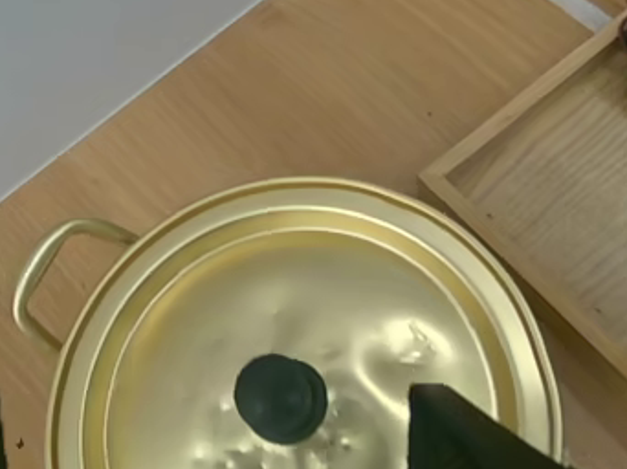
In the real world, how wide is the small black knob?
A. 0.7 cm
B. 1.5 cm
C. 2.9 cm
C

